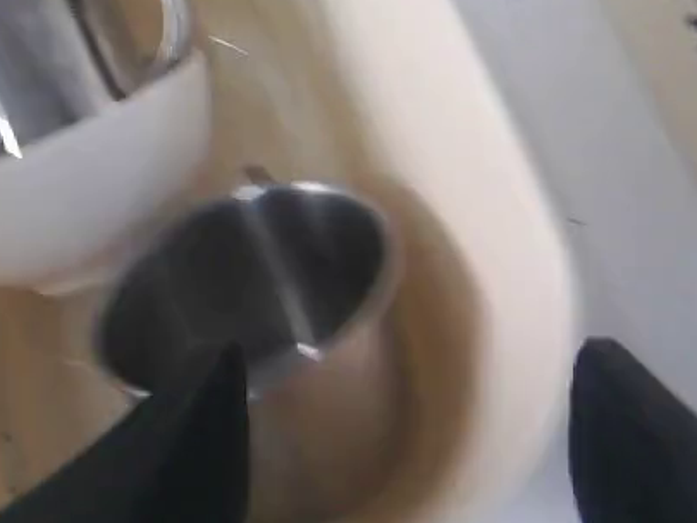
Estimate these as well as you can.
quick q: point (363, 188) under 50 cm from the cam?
yes
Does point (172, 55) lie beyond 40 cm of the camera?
no
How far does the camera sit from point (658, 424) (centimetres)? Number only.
9.2
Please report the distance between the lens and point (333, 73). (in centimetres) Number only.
29.2
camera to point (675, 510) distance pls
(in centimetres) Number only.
8.1
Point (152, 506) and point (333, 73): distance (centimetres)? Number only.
22.8
